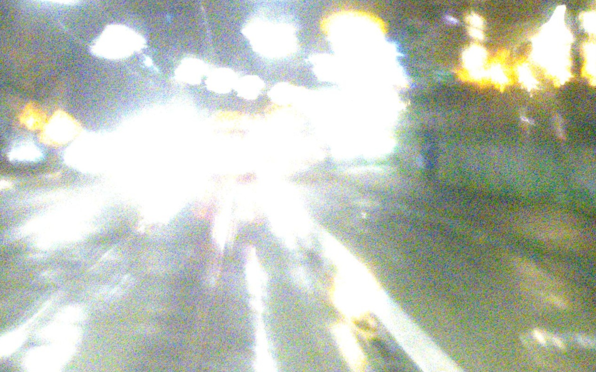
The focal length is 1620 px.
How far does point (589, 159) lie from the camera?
30.5 m

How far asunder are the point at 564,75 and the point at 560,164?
1.92 meters

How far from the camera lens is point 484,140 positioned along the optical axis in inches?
1743

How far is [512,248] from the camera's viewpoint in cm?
2243

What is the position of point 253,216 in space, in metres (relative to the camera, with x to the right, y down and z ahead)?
(-1.60, 1.09, 58.04)

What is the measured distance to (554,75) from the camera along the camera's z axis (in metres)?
34.6

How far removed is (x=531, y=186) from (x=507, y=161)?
3825mm

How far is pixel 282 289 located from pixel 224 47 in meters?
44.9

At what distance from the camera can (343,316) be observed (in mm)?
13507

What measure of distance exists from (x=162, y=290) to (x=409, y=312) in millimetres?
2536

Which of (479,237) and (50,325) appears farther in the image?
(479,237)

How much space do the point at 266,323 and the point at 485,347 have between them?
6.92ft

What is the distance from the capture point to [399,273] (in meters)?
18.0

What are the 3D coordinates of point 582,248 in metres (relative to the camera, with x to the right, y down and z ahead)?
(3.55, 0.77, 20.39)

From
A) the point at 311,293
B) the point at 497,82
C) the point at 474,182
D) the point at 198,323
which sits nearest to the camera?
the point at 198,323

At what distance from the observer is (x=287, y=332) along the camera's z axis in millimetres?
12610

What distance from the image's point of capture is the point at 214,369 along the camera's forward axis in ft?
34.4

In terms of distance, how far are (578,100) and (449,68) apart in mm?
27012

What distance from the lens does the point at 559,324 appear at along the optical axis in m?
13.3

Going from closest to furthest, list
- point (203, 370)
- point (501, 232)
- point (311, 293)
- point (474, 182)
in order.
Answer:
point (203, 370) < point (311, 293) < point (501, 232) < point (474, 182)

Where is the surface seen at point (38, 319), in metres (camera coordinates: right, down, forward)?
(-2.15, 1.10, 13.41)

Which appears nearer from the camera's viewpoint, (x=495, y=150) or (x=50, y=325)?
(x=50, y=325)

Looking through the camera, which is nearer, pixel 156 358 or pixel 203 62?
pixel 156 358
